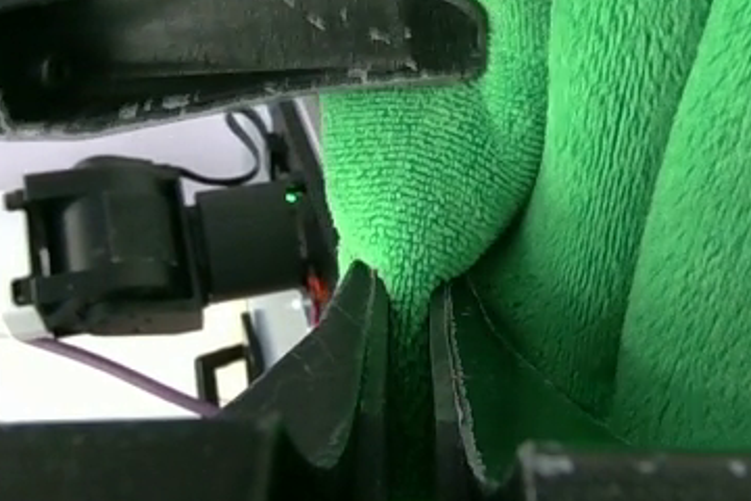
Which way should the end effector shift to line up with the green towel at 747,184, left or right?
It's right for the green towel at 747,184.
